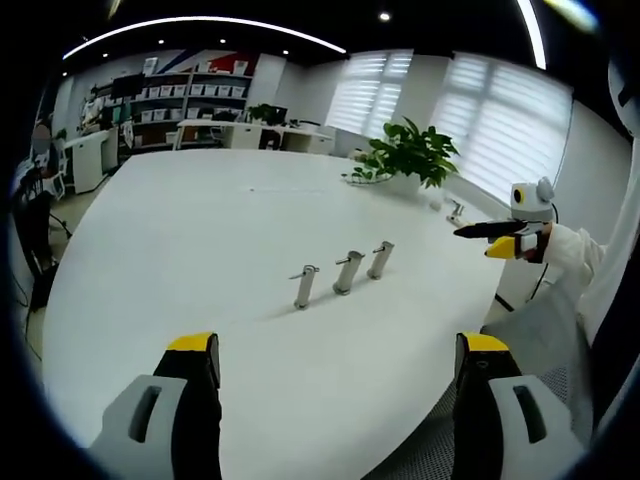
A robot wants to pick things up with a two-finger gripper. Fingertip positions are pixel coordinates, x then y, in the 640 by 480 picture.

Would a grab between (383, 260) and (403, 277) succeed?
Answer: No

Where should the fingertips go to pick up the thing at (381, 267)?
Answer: [[363, 253], [395, 265]]

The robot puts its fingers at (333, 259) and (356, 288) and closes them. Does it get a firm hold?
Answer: Yes

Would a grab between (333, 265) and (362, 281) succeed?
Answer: Yes

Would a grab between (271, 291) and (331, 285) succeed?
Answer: Yes

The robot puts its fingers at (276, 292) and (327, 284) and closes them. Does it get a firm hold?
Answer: Yes

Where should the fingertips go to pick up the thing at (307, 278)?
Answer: [[296, 273], [309, 303]]

